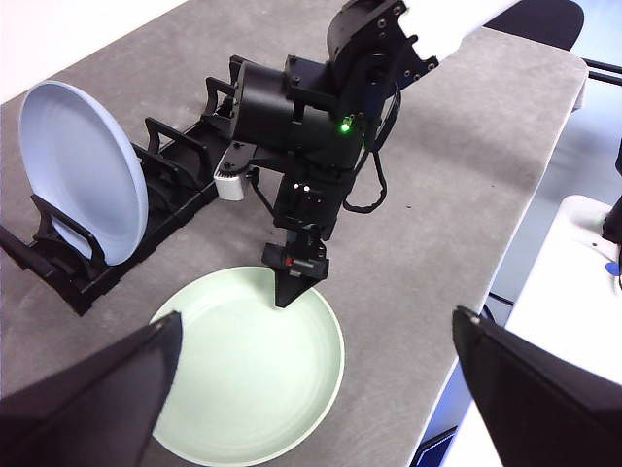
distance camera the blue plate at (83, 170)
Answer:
49.1 centimeters, roughly.
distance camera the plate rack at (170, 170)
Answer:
51.6 centimeters, roughly.
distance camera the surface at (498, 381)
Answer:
10.6 centimeters, roughly.
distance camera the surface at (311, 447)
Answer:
39.9 centimeters, roughly.
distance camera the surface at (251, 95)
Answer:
32.5 centimeters, roughly.
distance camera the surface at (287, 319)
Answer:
47.0 centimeters, roughly.
